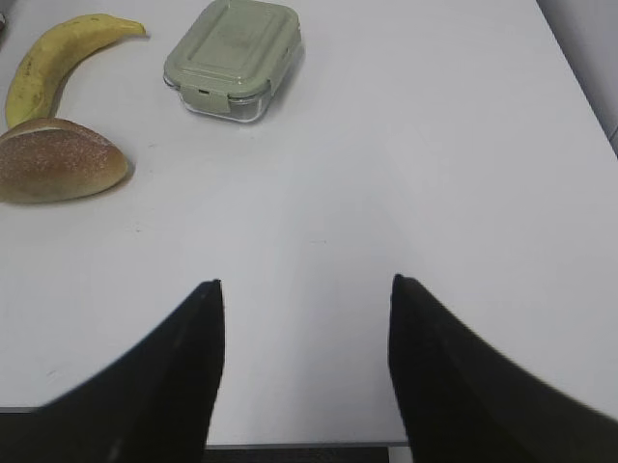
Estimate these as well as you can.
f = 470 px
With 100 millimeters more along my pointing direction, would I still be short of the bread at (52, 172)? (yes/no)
Yes.

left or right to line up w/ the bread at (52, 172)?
left

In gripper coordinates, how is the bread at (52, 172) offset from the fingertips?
193 millimeters to the left, 51 millimeters down, 258 millimeters forward.

